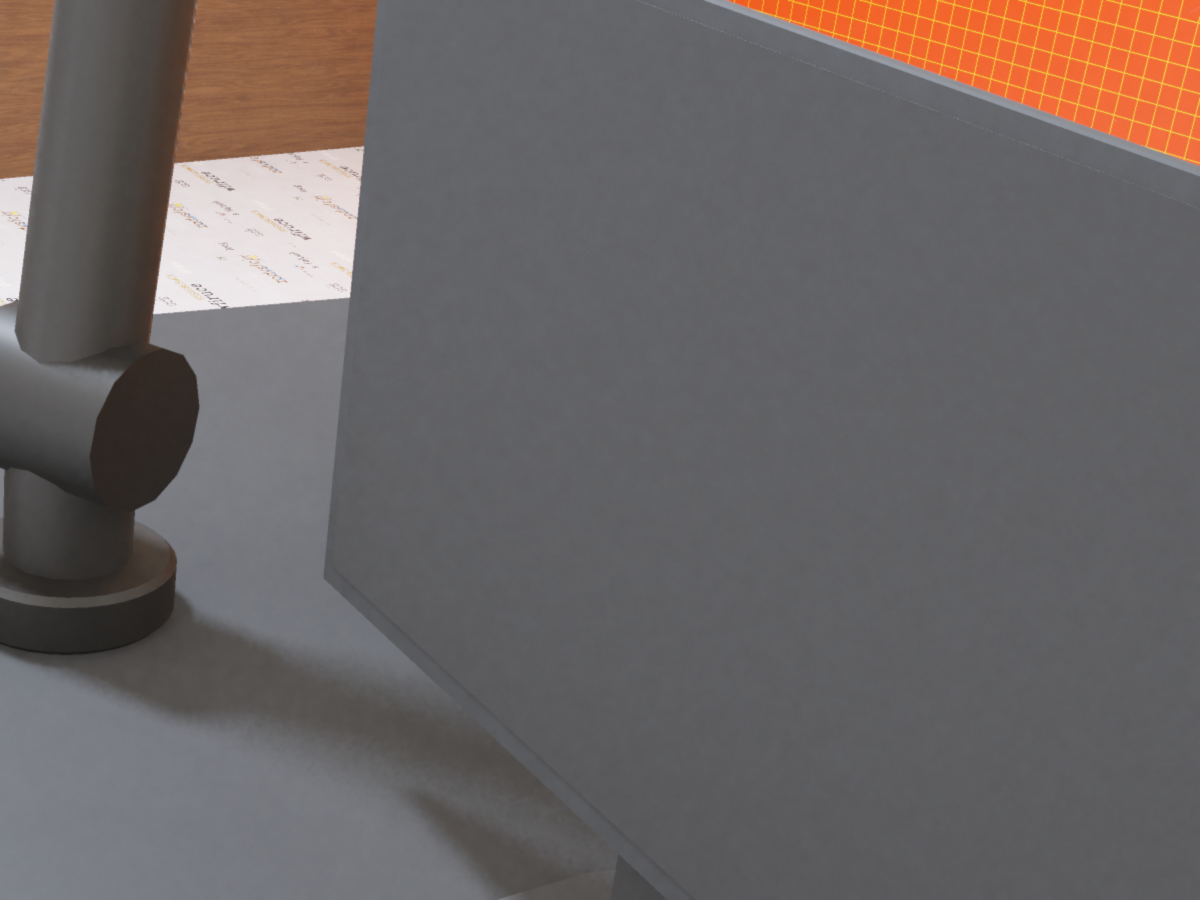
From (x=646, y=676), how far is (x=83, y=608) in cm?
41.4

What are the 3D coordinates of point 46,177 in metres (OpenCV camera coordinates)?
(-0.284, -0.140, 0.988)

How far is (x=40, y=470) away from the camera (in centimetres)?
101.7

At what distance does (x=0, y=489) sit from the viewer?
1220 millimetres

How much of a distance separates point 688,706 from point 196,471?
0.646m

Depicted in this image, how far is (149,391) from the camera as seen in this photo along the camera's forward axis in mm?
1021

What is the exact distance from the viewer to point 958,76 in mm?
3799

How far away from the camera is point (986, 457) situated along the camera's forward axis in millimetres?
584

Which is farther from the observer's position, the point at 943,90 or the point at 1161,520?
the point at 943,90

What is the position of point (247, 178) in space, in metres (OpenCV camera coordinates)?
(-0.840, -0.647, 4.585)

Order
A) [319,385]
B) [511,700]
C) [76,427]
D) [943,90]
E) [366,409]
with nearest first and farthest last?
[943,90] → [511,700] → [366,409] → [76,427] → [319,385]

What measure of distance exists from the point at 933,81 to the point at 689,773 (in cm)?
28.2

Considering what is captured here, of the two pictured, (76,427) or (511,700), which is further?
(76,427)

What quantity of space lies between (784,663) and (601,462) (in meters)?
0.122

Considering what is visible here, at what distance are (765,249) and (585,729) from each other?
0.229m

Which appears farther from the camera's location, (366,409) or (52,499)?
(52,499)

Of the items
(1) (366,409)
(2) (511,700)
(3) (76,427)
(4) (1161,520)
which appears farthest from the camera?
(3) (76,427)

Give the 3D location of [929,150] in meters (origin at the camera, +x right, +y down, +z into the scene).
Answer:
(0.101, -0.092, 0.589)

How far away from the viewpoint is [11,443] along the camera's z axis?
3.331ft

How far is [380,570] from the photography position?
907 mm

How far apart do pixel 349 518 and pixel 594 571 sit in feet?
0.666

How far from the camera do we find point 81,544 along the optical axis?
1043 mm

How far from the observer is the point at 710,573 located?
0.702 metres
